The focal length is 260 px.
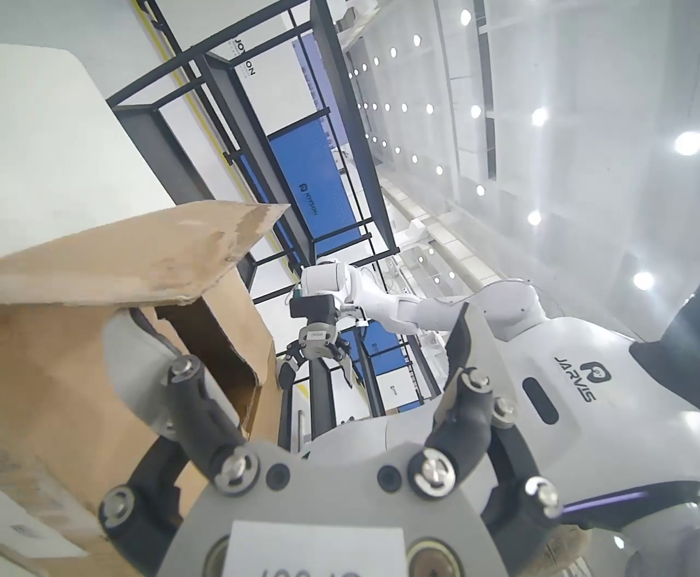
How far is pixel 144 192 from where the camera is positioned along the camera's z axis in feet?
1.58

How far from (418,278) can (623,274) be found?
3316 mm

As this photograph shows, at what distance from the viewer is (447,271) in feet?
18.79

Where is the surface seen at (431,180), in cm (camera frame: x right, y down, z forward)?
(230.9, -271.7, 622.2)

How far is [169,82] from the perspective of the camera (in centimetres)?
204.1

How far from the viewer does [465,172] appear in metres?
5.50

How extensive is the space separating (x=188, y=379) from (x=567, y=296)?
19.388 ft

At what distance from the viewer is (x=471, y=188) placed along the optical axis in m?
5.58

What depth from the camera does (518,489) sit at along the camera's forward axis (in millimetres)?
64

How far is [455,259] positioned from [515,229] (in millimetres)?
1237

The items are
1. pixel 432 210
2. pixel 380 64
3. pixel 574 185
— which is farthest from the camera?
pixel 432 210

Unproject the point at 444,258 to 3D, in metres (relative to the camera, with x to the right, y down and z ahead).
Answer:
(2.394, -0.765, 5.716)

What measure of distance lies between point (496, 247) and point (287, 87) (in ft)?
16.34

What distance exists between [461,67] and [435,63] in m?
0.71

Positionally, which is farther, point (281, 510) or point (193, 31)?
point (193, 31)

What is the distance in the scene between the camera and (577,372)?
1.100 feet

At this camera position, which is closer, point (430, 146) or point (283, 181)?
point (283, 181)

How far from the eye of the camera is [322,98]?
8.083 feet

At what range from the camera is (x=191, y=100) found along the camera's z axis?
7.790ft

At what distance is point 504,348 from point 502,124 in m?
5.71

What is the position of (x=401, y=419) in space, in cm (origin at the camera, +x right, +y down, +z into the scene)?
(13.0, 24.8, 50.9)

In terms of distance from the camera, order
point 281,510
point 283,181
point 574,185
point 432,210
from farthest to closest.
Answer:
point 432,210
point 574,185
point 283,181
point 281,510
